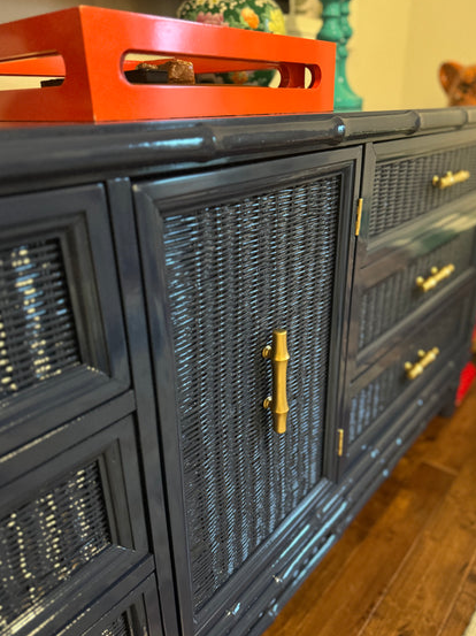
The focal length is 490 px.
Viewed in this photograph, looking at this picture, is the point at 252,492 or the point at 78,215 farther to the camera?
the point at 252,492

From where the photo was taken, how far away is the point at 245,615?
2.41 ft

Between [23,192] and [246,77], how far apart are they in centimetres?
61

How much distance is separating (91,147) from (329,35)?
0.85 meters

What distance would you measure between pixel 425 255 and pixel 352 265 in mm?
368

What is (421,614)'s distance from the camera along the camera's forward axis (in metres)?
0.95

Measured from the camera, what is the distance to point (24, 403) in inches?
15.4

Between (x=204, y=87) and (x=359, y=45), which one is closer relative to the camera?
(x=204, y=87)

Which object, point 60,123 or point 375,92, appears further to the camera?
point 375,92

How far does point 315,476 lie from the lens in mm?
864

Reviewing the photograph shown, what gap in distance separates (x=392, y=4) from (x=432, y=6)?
198 millimetres

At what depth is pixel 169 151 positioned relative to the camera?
0.42 m

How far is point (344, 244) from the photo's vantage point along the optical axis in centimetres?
73

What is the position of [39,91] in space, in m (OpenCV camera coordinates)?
(-0.19, -0.21, 0.47)

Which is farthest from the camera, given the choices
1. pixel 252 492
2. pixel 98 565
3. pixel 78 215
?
pixel 252 492

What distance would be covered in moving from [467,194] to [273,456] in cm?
82

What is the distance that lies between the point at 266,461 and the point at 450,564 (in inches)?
25.2

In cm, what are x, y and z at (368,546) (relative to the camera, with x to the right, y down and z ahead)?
(30, 52, 111)

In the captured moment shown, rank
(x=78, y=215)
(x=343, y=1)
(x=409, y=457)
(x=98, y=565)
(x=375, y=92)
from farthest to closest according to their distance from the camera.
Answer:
(x=375, y=92) > (x=409, y=457) > (x=343, y=1) > (x=98, y=565) > (x=78, y=215)

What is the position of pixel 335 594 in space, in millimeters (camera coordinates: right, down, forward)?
(201, 571, 999)

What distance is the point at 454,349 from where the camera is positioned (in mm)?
1392

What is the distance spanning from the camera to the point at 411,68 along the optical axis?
1887mm

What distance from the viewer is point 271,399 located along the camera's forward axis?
2.14 ft
